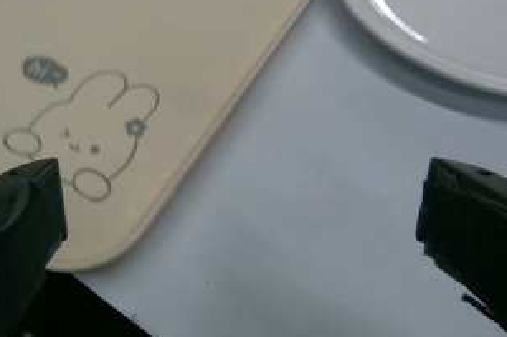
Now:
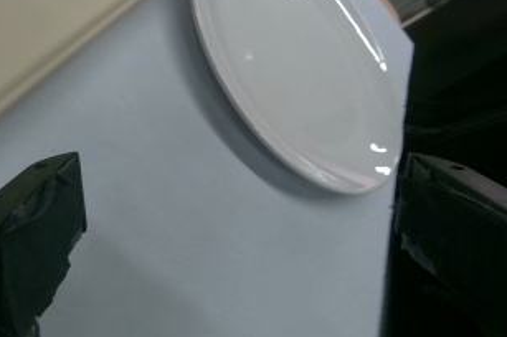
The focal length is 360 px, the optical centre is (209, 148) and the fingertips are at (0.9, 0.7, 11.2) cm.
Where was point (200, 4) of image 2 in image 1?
out of view
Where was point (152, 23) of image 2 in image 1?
[317, 28]
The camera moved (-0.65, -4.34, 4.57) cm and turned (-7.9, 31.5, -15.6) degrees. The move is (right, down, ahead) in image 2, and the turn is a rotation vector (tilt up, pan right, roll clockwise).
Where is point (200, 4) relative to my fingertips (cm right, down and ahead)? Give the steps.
Same point in image 1: out of view, so can't triangulate
Depth by eye ≈ 20.3 cm
Right of the camera = (x - centre x) · depth / focal length = (200 - 209) · 20.3 / 360 = -0.5 cm
Down from the camera = (y - centre y) · depth / focal length = (4 - 148) · 20.3 / 360 = -8.1 cm
Offset = (right, down, depth) - fingertips = (-0.5, -8.1, 20.3) - (0.9, 0.7, 11.2) = (-1.4, -8.8, 9.1) cm
Between the fingers? no
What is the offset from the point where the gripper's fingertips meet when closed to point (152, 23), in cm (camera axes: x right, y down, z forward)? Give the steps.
Same point in image 1: (317, 28)
Lens distortion: small
Corrected for the turn = (317, 28) rotated by (7.9, -31.5, 15.6) degrees = (153, -18)
Shift in y = -18 - 23 = -41 px
Pixels from centre = -18 - 148 = -166 px
Depth = (focal length · move down - pixels from centre · move ahead) / shift = (360 · (-4.34) - (-166) · 4.57) / (-41) = (-1562.4 - (-758.62)) / (-41) = -803.78 / (-41) = 19.6 cm
Right of the camera = (x - centre x) · depth / focal length = (152 - 209) · 19.6 / 360 = -3.1 cm
Down from the camera = (y - centre y) · depth / focal length = (23 - 148) · 19.6 / 360 = -6.8 cm
Offset = (right, down, depth) - fingertips = (-3.1, -6.8, 19.6) - (0.9, 0.7, 11.2) = (-4.0, -7.5, 8.4) cm
Between the fingers? no
